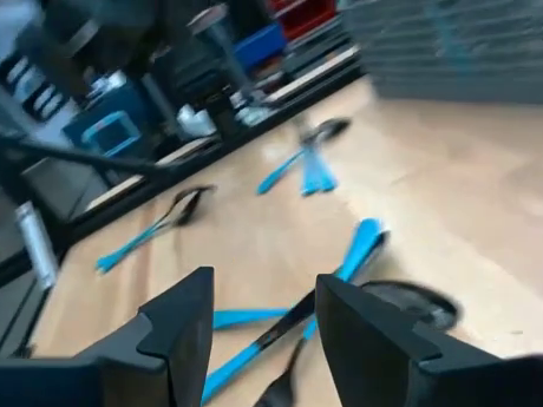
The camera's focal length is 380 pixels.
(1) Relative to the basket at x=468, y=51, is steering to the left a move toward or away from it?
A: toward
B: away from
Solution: B
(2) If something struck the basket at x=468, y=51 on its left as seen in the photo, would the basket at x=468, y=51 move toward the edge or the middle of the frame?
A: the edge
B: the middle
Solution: A
